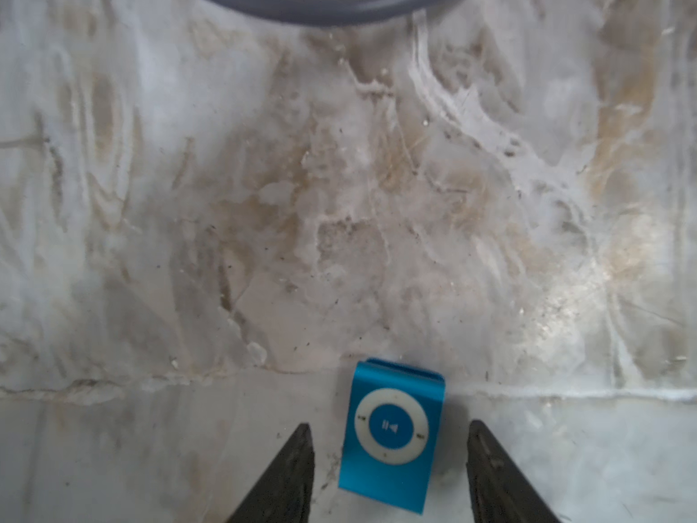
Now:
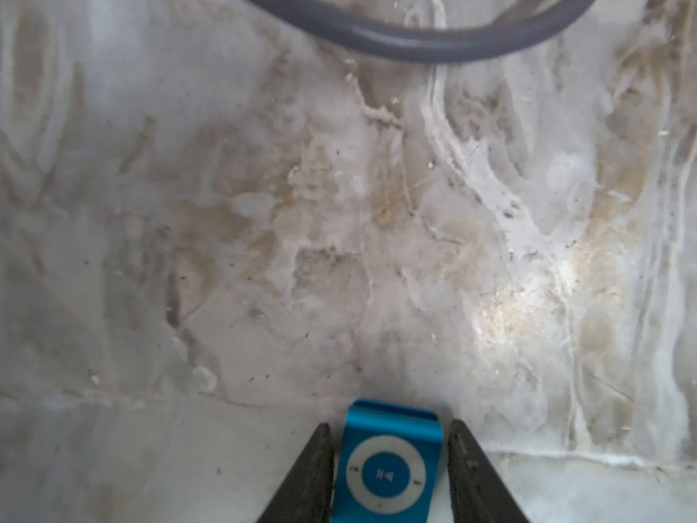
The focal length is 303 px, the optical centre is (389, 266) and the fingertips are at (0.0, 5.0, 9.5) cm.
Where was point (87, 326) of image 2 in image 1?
[165, 320]
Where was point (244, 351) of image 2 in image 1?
[285, 324]
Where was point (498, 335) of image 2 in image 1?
[518, 276]
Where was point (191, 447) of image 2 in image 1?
[253, 415]
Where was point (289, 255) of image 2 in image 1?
[312, 231]
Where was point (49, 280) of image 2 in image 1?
[134, 285]
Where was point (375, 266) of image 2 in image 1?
[388, 227]
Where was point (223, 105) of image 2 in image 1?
[242, 113]
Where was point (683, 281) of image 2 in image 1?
out of view
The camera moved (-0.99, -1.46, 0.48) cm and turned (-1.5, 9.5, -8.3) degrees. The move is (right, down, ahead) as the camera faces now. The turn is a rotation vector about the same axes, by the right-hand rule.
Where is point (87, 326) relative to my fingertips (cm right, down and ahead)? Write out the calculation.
In image 1: (165, 320)
Lens distortion: small
Corrected for the turn = (165, 320) rotated by (1.5, -9.5, 8.3) degrees = (70, 278)
Parallax in y = 278 − 326 = -48 px
Pixels from centre = 278 − 266 = 12 px
Depth = (focal length × move down − pixels from centre × move ahead) ÷ parallax = (303 × (-1.46) − 12 × 0.48) ÷ (-48) = (-442.38 − 5.76) ÷ (-48) = -448.14 ÷ (-48) = 9.3 cm
Right of the camera = (x − centre x) × depth ÷ focal length = (87 − 389) × 9.3 ÷ 303 = -9.3 cm
Down from the camera = (y − centre y) × depth ÷ focal length = (326 − 266) × 9.3 ÷ 303 = 1.8 cm
From the fingertips = (right, down, depth) − fingertips = (-9.3, 1.8, 9.3) − (0.0, 5.0, 9.5) = (-9.3, -3.2, -0.2) cm
If I closed now, would that point be between the fingertips? no
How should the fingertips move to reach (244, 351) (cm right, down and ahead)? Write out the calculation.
In image 1: (285, 324)
Lens distortion: small
Corrected for the turn = (285, 324) rotated by (1.5, -9.5, 8.3) degrees = (218, 299)
Parallax in y = 299 − 351 = -52 px
Pixels from centre = 299 − 266 = 33 px
Depth = (focal length × move down − pixels from centre × move ahead) ÷ parallax = (303 × (-1.46) − 33 × 0.48) ÷ (-52) = (-442.38 − 15.84) ÷ (-52) = -458.22 ÷ (-52) = 8.8 cm
Right of the camera ≈ -4.2 cm
Down from the camera ≈ 2.3 cm
From the fingertips = (right, down, depth) − fingertips = (-4.2, 2.3, 8.8) − (0.0, 5.0, 9.5) = (-4.2, -2.7, -0.7) cm
If I closed now, would that point be between the fingertips? no
